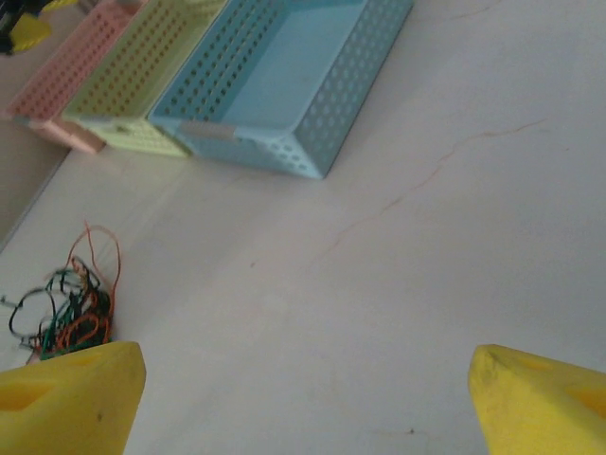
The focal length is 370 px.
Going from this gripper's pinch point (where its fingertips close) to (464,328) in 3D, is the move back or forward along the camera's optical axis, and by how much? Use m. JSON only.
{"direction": "forward", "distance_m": 0.161}

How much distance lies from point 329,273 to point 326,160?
113mm

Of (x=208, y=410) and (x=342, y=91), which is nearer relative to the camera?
(x=208, y=410)

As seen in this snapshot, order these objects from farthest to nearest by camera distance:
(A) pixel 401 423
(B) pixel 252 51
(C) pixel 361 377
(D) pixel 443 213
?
(B) pixel 252 51 → (D) pixel 443 213 → (C) pixel 361 377 → (A) pixel 401 423

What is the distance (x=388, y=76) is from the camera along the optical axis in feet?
1.320

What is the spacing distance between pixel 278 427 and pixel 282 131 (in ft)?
0.762

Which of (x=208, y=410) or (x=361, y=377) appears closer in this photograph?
(x=361, y=377)

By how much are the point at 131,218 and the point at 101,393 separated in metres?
0.441

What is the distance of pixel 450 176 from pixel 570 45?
0.532ft

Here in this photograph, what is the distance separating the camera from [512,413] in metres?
0.077

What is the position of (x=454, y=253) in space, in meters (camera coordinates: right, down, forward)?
(0.117, 0.020, 0.283)

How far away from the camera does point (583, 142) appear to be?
281 millimetres

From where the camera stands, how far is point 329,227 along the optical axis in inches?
13.44

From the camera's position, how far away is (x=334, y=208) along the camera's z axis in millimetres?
350

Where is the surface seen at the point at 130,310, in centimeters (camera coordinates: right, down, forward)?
(-18.5, 9.0, 40.0)

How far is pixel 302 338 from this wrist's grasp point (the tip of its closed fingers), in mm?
215

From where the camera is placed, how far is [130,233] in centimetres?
46.4

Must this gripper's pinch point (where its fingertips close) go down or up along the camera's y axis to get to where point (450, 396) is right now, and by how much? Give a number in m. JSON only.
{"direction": "down", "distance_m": 0.076}

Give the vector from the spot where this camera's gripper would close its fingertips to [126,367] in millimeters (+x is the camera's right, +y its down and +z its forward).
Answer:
(-43, -1, -7)

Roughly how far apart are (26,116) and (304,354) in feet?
2.249

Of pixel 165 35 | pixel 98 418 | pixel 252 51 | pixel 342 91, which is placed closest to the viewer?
pixel 98 418

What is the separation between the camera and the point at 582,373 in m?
0.075

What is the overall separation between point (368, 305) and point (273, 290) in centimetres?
9.0

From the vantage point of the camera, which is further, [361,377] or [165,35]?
[165,35]

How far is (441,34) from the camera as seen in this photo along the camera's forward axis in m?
0.399

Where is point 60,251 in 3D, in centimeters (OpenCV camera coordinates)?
(-33.4, 3.3, 51.1)

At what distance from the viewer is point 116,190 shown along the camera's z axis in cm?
52.4
